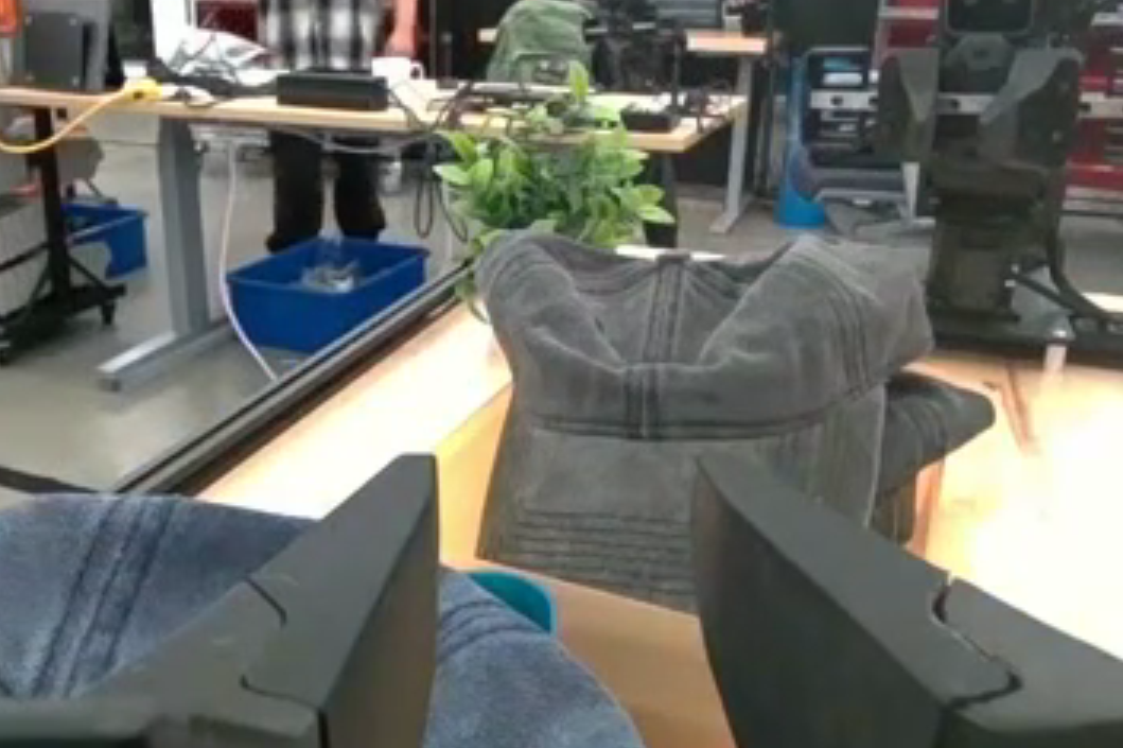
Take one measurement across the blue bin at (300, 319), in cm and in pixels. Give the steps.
Actual span ≈ 59.3 cm
Edges: (239, 325), (425, 251)
Span in the image = √((425 − 239)² + (325 − 251)²) = 200 px
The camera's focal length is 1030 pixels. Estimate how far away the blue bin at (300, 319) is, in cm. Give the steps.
Distance from the camera = focal length × actual span ÷ span in the image = 1030 × 59.3 ÷ 200 = 305.4 cm
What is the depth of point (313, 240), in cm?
320.6
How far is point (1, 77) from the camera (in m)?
2.729
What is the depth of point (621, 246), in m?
0.678
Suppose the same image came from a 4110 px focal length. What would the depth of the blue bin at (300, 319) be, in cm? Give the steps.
Distance from the camera = focal length × actual span ÷ span in the image = 4110 × 59.3 ÷ 200 = 1218.6 cm
